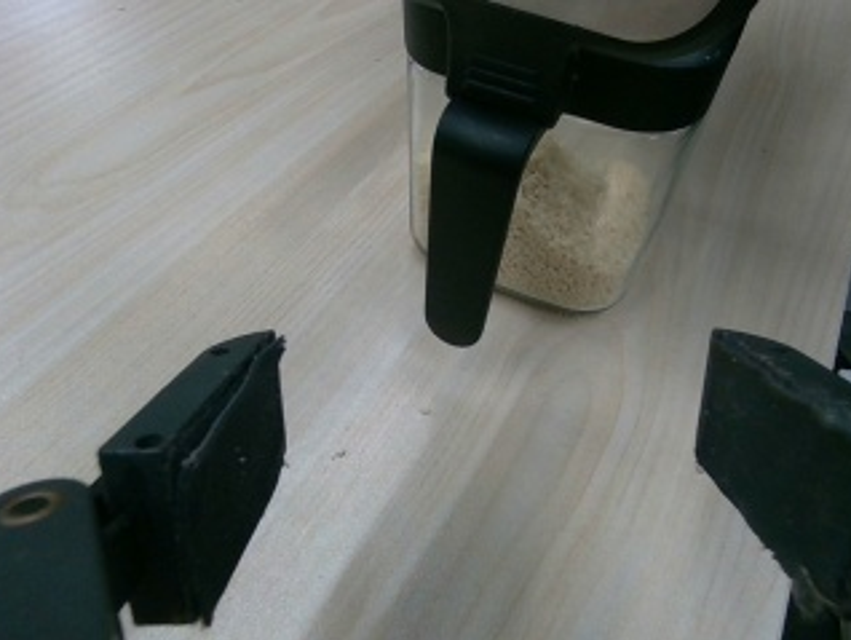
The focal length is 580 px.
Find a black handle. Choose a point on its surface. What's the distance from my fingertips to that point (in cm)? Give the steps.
Where the fingertips would meet: pixel (496, 360), depth ≈ 11.4 cm
Black handle: pixel (483, 140), depth ≈ 11.0 cm
Ahead = object depth - fingertip depth = 11.0 - 11.4 = -0.4 cm
Right of the fingertips ≈ -0.3 cm
Down from the fingertips ≈ -4.2 cm
Straight-line distance = sqrt(ahead^2 + right^2 + down^2) = sqrt((-0.4)^2 + (-0.3)^2 + (-4.2)^2) = 4.2 cm
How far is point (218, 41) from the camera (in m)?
0.270
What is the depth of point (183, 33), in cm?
27.3
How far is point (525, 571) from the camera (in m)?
0.132
